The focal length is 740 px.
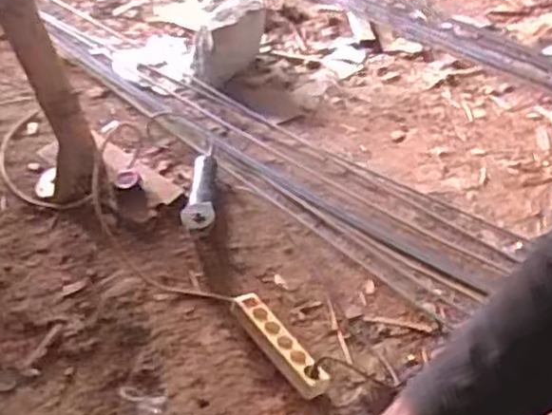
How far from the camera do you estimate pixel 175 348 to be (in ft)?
5.054

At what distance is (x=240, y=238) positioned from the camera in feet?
5.545

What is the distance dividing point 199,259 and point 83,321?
26.9cm

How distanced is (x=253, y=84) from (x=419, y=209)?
2.183ft

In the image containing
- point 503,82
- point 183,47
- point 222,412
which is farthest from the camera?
point 183,47

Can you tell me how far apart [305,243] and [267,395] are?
364 mm

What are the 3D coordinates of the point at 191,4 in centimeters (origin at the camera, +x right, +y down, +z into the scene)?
(-26.8, -64.8, 235.0)

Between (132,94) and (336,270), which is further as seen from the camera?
(132,94)

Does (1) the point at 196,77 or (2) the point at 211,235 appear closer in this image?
(2) the point at 211,235

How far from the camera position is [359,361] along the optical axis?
145.5 cm

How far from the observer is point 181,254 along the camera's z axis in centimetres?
166.7

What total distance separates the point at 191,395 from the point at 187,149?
680mm

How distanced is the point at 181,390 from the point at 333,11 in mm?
1303

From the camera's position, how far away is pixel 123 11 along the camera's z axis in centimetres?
230.1

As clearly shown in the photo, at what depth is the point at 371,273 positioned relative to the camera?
1598mm

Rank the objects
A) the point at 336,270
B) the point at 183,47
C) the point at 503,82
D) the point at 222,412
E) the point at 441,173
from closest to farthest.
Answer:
the point at 222,412 < the point at 336,270 < the point at 441,173 < the point at 503,82 < the point at 183,47

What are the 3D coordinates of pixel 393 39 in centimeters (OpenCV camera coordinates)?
(35.7, -51.0, 219.1)

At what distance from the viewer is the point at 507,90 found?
196.4 centimetres

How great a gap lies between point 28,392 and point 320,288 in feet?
2.020

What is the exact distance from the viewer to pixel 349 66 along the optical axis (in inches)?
82.81

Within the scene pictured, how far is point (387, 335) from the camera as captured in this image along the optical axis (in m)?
1.498

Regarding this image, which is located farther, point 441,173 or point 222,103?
point 222,103

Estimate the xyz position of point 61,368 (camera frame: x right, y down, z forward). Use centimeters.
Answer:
(-43.0, 32.4, 155.0)
